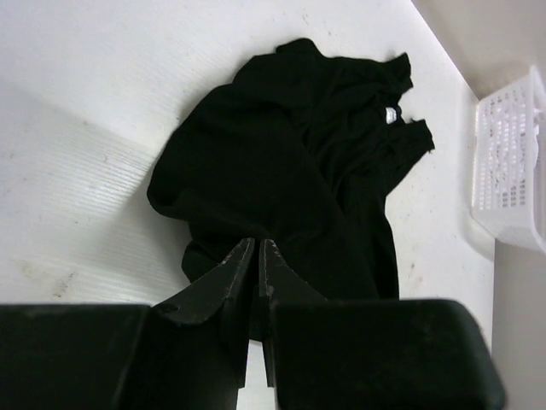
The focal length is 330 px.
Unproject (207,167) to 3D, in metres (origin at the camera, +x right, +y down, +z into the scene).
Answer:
(-0.048, -0.034, 0.269)

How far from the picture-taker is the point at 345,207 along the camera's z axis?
37.3cm

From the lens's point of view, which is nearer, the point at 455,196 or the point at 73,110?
the point at 73,110

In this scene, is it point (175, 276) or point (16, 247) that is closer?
point (16, 247)

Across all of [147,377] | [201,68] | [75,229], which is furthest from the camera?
[201,68]

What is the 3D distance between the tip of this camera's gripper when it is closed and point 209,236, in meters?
0.117

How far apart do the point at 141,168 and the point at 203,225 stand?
0.201ft

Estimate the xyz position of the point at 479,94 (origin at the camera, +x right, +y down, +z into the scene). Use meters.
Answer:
(0.468, -0.253, 0.722)

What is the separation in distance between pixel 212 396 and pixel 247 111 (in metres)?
0.254

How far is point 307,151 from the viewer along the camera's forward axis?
335mm

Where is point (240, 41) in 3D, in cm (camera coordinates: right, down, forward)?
(-2.4, -15.6, 30.6)

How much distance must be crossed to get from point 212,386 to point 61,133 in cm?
20.2

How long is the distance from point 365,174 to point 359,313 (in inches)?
15.62

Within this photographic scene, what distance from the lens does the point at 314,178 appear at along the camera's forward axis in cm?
33.4

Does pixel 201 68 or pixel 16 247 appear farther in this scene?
pixel 201 68

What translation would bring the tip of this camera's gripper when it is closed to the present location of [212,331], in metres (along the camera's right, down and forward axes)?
(-0.006, 0.007, -0.086)

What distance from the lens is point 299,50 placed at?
13.55 inches

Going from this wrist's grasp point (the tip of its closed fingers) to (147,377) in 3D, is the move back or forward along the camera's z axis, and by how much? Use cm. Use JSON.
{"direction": "back", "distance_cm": 10.9}

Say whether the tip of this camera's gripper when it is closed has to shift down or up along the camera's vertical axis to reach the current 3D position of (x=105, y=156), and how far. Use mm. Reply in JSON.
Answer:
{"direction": "up", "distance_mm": 53}

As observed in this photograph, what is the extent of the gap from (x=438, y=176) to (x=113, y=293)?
53.9cm

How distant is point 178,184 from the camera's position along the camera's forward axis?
25.2cm

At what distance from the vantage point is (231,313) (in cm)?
8.3

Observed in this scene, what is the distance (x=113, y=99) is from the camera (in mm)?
231

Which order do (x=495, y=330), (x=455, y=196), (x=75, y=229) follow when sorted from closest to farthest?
(x=75, y=229)
(x=455, y=196)
(x=495, y=330)

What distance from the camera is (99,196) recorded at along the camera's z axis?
0.222 m

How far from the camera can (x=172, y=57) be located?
26.2 cm

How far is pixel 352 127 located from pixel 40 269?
13.34 inches
